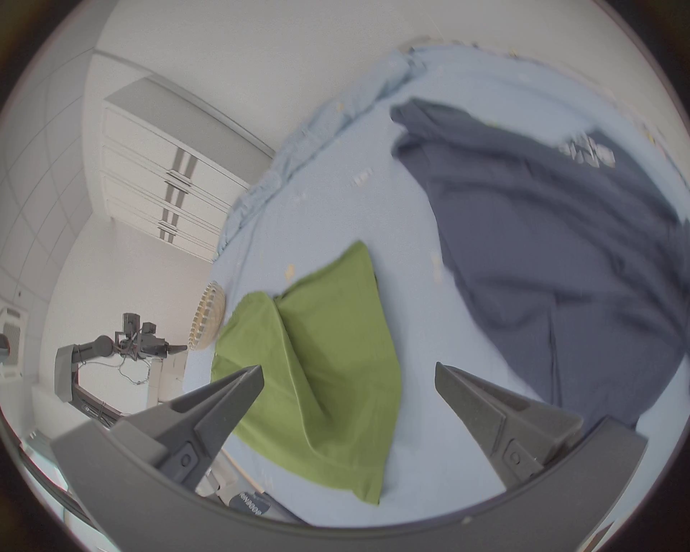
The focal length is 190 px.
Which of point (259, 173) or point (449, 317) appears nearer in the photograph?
point (449, 317)

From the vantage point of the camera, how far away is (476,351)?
0.129m

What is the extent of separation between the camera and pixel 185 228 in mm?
1598

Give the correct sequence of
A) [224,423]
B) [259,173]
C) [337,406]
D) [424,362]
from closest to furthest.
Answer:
[224,423], [424,362], [337,406], [259,173]

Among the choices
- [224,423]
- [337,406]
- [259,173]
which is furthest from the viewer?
[259,173]

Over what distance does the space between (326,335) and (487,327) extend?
0.176 metres

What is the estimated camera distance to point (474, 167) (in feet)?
0.537

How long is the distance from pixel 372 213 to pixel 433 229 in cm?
10.6

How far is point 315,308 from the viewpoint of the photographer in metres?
0.255

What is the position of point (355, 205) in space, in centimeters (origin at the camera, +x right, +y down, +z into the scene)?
(2.0, -12.5, 31.3)

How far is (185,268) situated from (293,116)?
7.775 ft

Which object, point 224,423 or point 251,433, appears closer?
point 224,423

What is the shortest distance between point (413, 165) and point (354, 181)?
0.420 feet

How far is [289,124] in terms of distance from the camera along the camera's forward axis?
4.175 ft

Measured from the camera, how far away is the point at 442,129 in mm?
189

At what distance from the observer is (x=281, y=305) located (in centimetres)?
28.4

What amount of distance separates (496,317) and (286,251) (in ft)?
1.348

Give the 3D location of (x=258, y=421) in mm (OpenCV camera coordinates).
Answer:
(-142, 240, 244)

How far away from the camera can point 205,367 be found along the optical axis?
1.907 ft

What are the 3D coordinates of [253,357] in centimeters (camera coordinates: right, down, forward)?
(-14.8, 13.2, 27.2)

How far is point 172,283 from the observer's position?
204.0cm

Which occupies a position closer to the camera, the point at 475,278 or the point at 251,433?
the point at 475,278

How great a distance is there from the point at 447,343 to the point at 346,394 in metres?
0.119
